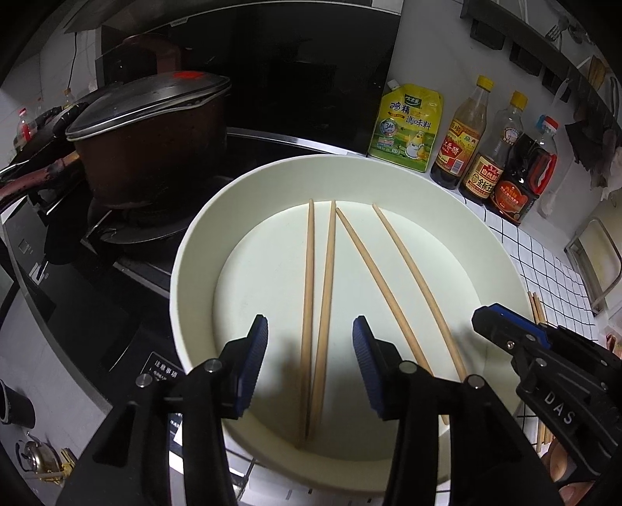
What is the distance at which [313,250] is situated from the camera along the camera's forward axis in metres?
0.221

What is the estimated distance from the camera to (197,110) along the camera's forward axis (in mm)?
154

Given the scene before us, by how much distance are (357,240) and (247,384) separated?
18.3cm

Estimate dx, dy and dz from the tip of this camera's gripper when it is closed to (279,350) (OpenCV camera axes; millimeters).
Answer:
(-22, 29, 32)

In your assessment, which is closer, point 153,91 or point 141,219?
point 153,91

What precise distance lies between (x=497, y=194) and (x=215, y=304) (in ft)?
1.704

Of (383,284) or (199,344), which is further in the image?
(383,284)

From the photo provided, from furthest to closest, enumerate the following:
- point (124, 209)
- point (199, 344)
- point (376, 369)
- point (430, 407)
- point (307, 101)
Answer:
point (307, 101), point (124, 209), point (199, 344), point (376, 369), point (430, 407)

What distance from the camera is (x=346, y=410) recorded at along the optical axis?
0.139 meters

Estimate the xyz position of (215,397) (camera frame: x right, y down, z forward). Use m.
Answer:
(-0.031, 0.044, 0.064)

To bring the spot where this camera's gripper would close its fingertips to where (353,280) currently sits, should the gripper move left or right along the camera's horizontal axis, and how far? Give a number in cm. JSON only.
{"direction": "right", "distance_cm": 3.8}

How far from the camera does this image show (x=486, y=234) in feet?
0.661

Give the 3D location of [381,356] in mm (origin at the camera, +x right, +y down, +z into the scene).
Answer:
(28, 38, 87)

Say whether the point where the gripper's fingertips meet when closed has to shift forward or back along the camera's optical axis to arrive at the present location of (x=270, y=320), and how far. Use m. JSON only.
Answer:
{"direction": "forward", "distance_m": 0.046}

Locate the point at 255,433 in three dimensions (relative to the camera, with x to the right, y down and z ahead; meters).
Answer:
(-0.029, 0.092, 0.101)

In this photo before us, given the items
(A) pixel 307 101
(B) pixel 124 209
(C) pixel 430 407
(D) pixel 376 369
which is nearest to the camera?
(C) pixel 430 407

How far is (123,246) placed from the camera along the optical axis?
20.4cm

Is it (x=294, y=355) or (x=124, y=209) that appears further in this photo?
(x=124, y=209)

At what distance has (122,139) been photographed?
0.127 m

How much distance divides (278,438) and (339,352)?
0.252 ft

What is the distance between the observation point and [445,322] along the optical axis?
18.6 centimetres

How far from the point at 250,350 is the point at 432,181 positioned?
0.471 metres

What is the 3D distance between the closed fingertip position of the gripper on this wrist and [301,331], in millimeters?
46

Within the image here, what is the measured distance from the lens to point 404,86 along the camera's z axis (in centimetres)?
34.5

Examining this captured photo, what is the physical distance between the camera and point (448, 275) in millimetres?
228

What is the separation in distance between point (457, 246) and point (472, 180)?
0.798ft

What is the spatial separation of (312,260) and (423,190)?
15.5cm
